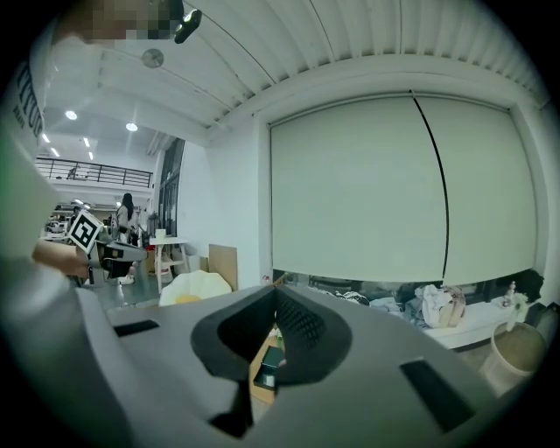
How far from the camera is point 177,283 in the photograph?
1367mm

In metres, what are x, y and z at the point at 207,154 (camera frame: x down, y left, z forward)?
(-1.178, 1.218, 1.983)

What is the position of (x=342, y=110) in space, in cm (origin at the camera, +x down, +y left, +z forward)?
(-120.3, -69.4, 108.4)

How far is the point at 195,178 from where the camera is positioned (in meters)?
2.173

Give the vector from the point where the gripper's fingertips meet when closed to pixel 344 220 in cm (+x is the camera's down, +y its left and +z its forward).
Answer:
(-7.3, -61.4, 102.6)

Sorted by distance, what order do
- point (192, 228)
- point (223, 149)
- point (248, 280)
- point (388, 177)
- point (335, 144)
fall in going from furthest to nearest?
point (192, 228)
point (223, 149)
point (248, 280)
point (335, 144)
point (388, 177)

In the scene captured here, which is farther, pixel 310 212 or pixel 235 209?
pixel 235 209

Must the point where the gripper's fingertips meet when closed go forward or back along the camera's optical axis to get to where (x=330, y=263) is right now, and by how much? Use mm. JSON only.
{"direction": "forward", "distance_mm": 1083}

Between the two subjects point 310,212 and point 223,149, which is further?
point 223,149

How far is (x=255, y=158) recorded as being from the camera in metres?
1.415

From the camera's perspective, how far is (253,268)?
4.607ft

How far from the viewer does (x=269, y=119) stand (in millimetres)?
1482

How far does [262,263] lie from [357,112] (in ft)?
6.313

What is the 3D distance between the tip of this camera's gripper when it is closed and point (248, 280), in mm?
1519

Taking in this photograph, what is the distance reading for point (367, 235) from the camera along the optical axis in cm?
102.4

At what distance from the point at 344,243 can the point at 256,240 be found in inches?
34.34

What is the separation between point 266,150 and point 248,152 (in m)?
0.228

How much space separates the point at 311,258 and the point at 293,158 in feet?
3.618

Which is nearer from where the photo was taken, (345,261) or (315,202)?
(345,261)

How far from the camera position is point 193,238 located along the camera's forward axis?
7.028 feet

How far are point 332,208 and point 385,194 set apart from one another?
1.631 feet

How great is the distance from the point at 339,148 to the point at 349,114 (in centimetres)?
43.4

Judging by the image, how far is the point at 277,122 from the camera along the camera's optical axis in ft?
4.873

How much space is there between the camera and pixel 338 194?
1.158 m

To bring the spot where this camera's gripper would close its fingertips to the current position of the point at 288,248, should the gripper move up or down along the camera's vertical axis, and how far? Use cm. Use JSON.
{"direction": "down", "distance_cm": 23.1}

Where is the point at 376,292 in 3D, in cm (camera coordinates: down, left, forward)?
(83.0, -116.0, 123.0)

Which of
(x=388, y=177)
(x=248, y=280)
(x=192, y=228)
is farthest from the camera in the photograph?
(x=192, y=228)
